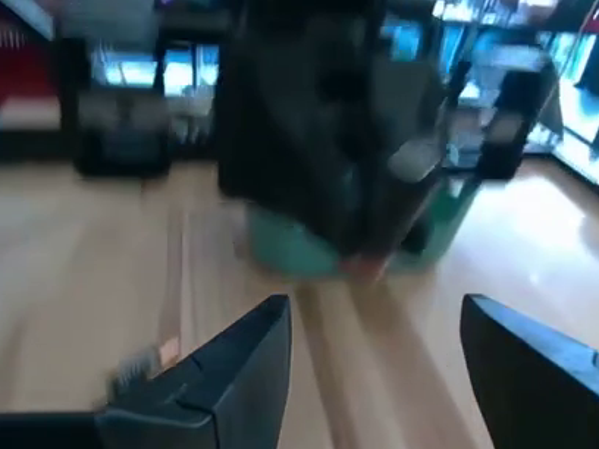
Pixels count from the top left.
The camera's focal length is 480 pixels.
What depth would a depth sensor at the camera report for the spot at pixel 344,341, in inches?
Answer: Approximately 13.6 in.
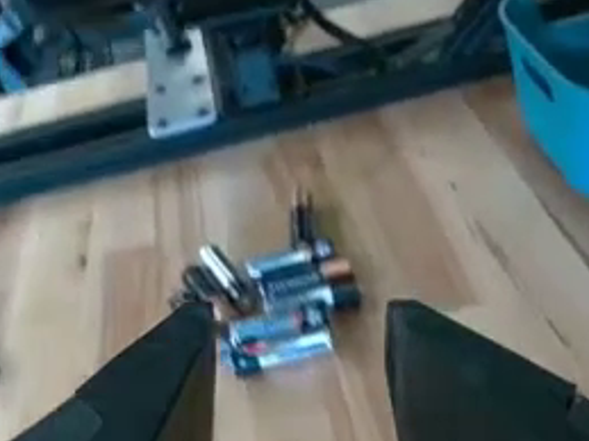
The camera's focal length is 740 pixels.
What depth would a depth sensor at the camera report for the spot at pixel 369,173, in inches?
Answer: Approximately 18.4 in.
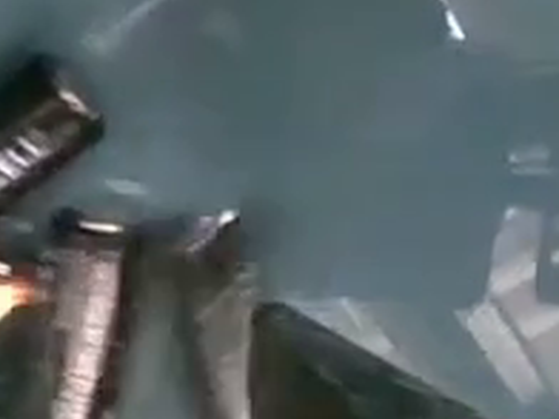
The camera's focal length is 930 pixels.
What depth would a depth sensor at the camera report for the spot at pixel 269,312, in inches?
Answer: Approximately 4.2 in.
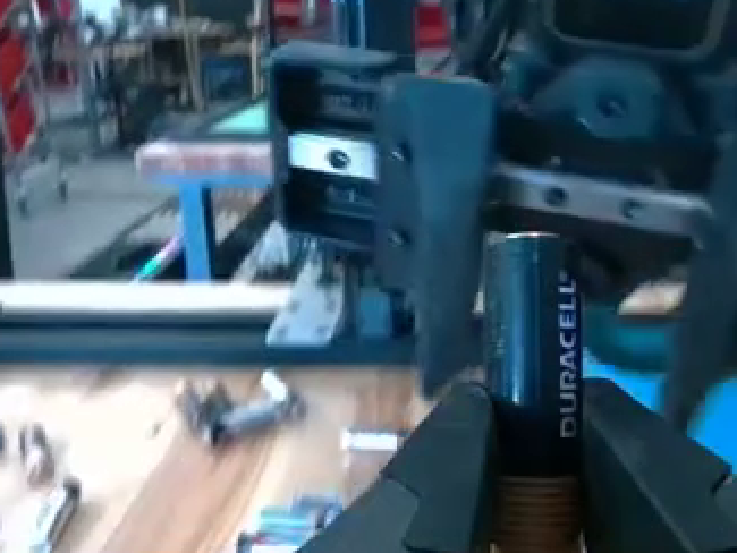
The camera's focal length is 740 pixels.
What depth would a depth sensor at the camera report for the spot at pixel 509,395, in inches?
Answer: Approximately 3.7 in.
